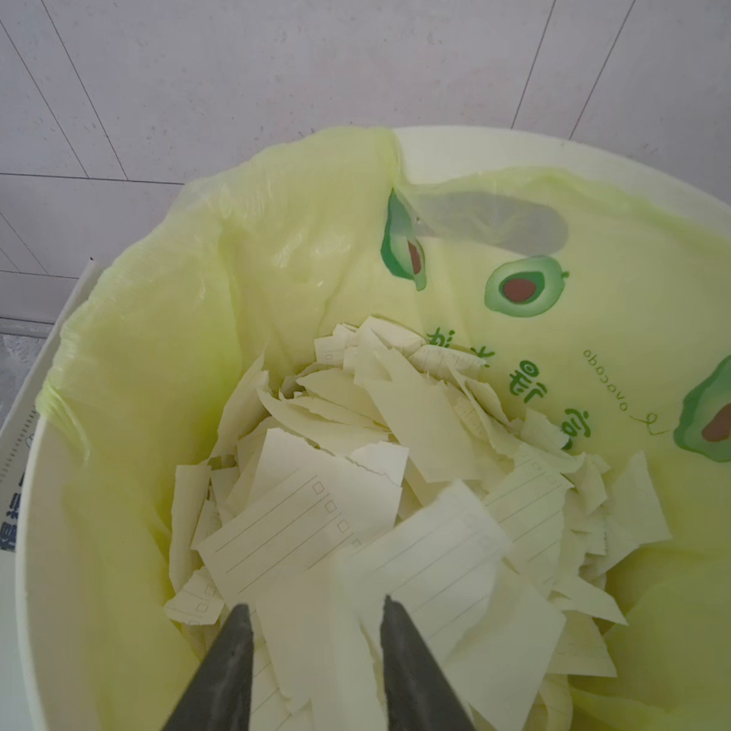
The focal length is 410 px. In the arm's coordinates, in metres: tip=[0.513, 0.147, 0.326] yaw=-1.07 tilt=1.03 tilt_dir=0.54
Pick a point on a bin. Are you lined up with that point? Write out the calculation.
Bin: at (25, 569)
Where the gripper would land, going straight down: (332, 640)
Offset right in the picture ≈ -0.078 m
Offset up in the picture ≈ 0.011 m
Picture right, in the arm's axes = (cos(yaw), sin(yaw)) = (cos(-1.07), sin(-1.07)) = (0.480, -0.877)
Picture up, in the arm's axes = (-sin(yaw), cos(yaw)) = (0.877, 0.480)
Move = offset right * picture right + offset up * picture up = -0.078 * (0.480, -0.877) + 0.011 * (0.877, 0.480) = (-0.028, 0.074) m
New position = tip + move = (0.513, 0.147) + (-0.028, 0.074) = (0.485, 0.221) m
Distance to move = sqrt((-0.028)^2 + 0.074^2) = 0.079 m
Lined up (within 0.02 m)? 0.079 >= 0.02, so no
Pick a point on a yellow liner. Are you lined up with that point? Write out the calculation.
Yellow liner: at (141, 381)
Where the gripper would land, going straight down: (332, 640)
Offset right in the picture ≈ -0.071 m
Offset up in the picture ≈ 0.080 m
Picture right, in the arm's axes = (cos(yaw), sin(yaw)) = (cos(-1.07), sin(-1.07)) = (0.480, -0.877)
Picture up, in the arm's axes = (-sin(yaw), cos(yaw)) = (0.877, 0.480)
Move = offset right * picture right + offset up * picture up = -0.071 * (0.480, -0.877) + 0.080 * (0.877, 0.480) = (0.036, 0.101) m
New position = tip + move = (0.513, 0.147) + (0.036, 0.101) = (0.549, 0.248) m
Distance to move = sqrt(0.036^2 + 0.101^2) = 0.107 m
Lined up (within 0.02 m)? 0.107 >= 0.02, so no
